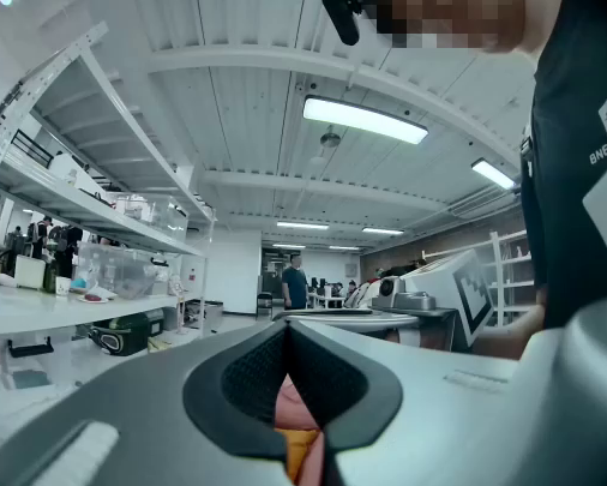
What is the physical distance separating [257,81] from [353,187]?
2299 mm

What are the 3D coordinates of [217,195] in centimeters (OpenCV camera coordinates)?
(-179.2, -101.0, 345.8)

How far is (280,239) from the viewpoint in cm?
510.6

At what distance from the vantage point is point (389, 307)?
0.556 feet

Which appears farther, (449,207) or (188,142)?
(449,207)

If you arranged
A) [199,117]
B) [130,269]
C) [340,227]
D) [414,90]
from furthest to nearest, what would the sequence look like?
[340,227] > [199,117] > [414,90] > [130,269]

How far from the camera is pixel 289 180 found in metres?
2.853

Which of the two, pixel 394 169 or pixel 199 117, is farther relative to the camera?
pixel 394 169

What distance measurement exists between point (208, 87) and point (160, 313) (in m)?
2.158

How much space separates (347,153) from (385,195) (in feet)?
4.541

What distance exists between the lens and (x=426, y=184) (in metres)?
2.931

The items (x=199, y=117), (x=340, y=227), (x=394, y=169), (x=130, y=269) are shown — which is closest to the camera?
(x=130, y=269)

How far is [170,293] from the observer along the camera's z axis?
1.161 m

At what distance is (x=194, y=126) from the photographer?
5.539 ft

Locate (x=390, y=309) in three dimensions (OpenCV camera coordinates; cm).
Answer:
(8.6, 6.5, 16.7)

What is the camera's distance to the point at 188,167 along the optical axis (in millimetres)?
2026

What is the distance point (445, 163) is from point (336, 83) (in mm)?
2147

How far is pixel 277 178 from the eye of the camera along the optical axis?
9.224 feet

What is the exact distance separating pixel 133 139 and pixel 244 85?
3.973ft

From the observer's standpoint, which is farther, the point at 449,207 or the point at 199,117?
the point at 449,207

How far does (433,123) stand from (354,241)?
382.0 centimetres

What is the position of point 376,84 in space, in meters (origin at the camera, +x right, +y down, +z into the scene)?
(0.605, -1.233, 1.103)

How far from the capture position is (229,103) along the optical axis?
57.70 inches
